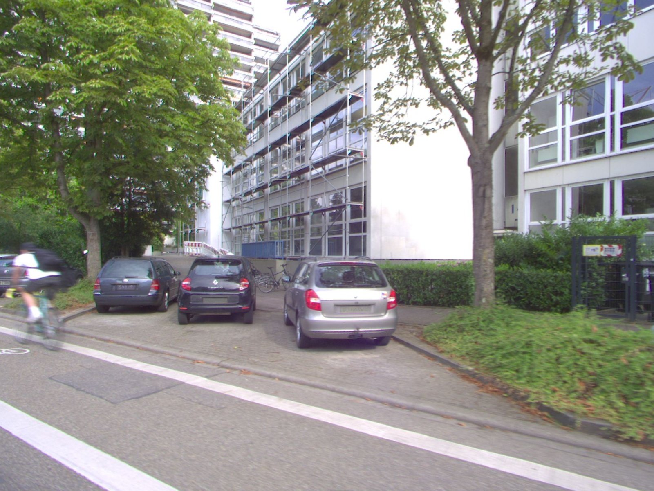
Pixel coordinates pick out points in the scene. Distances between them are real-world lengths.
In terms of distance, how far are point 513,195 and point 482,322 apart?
1730 cm

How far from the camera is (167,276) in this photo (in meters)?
11.4

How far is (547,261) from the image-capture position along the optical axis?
10.6 m

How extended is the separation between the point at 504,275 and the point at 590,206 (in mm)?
12798

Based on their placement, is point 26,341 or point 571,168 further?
point 571,168

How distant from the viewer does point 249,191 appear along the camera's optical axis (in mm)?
25976

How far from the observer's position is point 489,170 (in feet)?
22.3

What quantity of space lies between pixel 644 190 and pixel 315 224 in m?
14.7

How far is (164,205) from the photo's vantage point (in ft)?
69.3

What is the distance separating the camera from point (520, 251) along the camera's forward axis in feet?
35.7

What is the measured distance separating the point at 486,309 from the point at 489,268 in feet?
2.23

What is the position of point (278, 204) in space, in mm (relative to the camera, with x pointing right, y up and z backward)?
(-2792, 2268, -23552)

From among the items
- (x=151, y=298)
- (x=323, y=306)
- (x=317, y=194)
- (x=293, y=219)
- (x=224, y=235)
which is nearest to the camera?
(x=323, y=306)

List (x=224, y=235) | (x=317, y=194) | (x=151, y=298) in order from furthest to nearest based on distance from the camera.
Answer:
1. (x=224, y=235)
2. (x=317, y=194)
3. (x=151, y=298)

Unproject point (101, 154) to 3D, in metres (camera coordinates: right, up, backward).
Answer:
(-7.60, 2.94, -13.88)

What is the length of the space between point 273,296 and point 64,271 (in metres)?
8.92

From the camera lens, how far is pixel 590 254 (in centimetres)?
941

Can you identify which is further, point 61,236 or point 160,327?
point 61,236

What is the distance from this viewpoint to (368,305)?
6253mm

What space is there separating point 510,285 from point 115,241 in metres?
19.2

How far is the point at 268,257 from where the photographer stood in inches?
811

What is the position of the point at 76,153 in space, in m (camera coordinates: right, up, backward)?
(-9.90, 3.50, -16.27)
